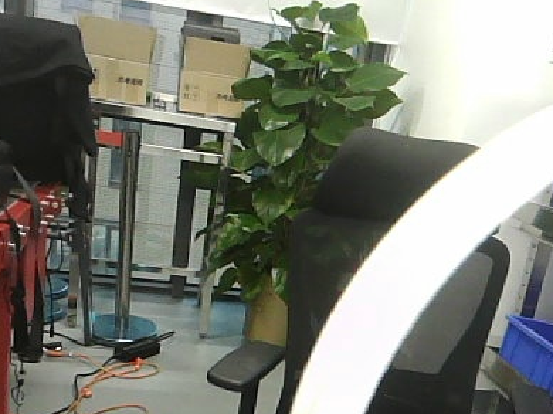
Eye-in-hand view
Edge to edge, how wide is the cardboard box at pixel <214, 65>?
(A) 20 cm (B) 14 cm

A

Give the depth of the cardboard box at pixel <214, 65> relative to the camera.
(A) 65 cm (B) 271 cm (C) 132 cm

B

